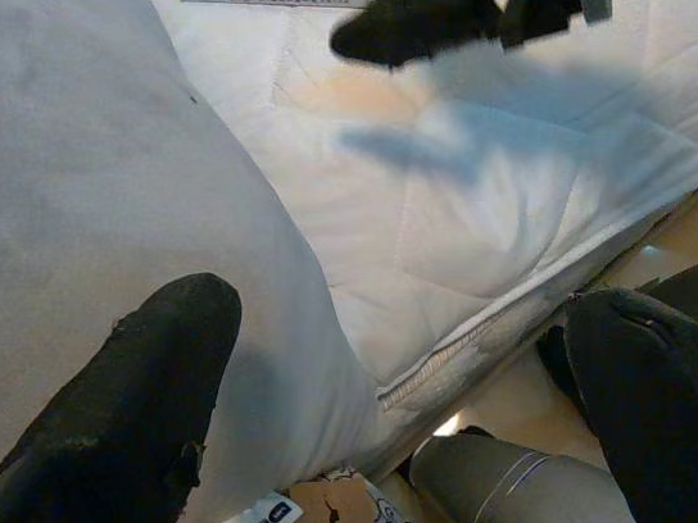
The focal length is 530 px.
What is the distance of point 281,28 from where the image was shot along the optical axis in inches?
14.09

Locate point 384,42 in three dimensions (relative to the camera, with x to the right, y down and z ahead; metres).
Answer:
(0.015, -0.093, 0.224)

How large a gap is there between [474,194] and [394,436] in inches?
7.60

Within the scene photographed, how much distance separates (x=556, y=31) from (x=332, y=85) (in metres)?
0.161

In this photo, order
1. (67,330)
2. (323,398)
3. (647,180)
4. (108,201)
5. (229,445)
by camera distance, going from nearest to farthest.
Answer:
(67,330) → (108,201) → (229,445) → (323,398) → (647,180)

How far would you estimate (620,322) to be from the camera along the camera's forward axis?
8.4 cm

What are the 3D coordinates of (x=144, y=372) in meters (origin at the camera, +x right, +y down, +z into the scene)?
(-0.027, 0.015, 0.068)

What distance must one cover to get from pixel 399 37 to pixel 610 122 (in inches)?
7.48

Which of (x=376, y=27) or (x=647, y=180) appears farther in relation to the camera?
(x=647, y=180)

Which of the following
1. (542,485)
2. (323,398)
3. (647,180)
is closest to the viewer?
(323,398)

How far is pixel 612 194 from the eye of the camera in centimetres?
35.1

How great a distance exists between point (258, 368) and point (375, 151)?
184 millimetres

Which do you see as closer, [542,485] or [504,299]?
[542,485]

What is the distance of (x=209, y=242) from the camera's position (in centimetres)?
16.7

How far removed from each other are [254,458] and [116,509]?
13.0cm

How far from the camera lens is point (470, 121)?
0.328 meters

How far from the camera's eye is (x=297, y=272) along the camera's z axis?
196 mm

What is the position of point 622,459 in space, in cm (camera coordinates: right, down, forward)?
(4.4, 3.2, 8.3)

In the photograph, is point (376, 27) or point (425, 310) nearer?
point (376, 27)

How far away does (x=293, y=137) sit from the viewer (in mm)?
327

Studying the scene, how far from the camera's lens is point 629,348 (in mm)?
81

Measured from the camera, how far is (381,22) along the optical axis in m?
0.230

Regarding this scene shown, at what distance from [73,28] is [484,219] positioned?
237mm
